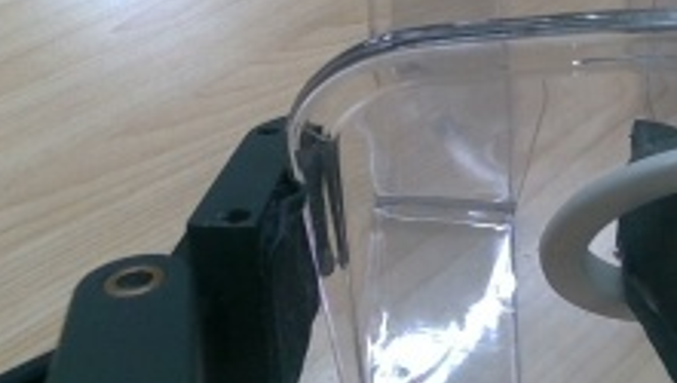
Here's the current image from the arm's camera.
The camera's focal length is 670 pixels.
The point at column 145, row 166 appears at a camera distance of 0.244 m.
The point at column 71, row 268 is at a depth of 0.223 m.
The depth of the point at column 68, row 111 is 0.263 m.
